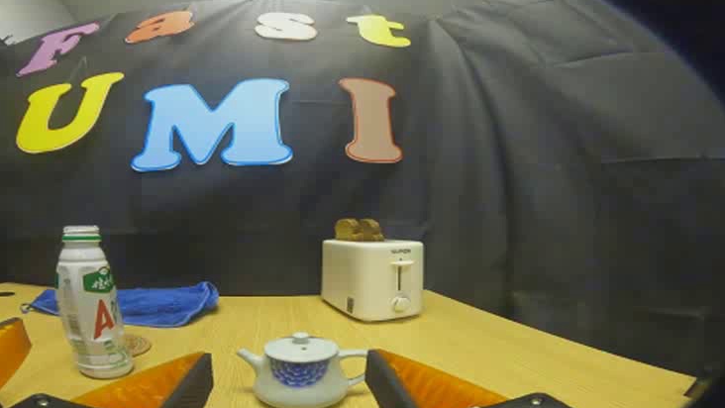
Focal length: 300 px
**Depth reading at the spot at (254, 233)? A rough figure will do.**
25 inches

**Tell me the distance from the viewpoint to the spot at (349, 153). A rough figure will do.**
29 inches

**What's the z-distance of the spot at (26, 314) from the camera? A rough figure will do.**
9 inches

**The spot at (470, 248) or the spot at (134, 306), which one's closer?**
the spot at (134, 306)

**Compute the depth of the spot at (91, 75) in camera coordinates. A rough figure will do.**
20 inches

**Tell me the distance from the viewpoint to the spot at (215, 88). A rough figure will do.**
25 inches

**What is the true 3D distance from the spot at (134, 306) to the spot at (91, 75)? A rough figure will do.**
31 inches

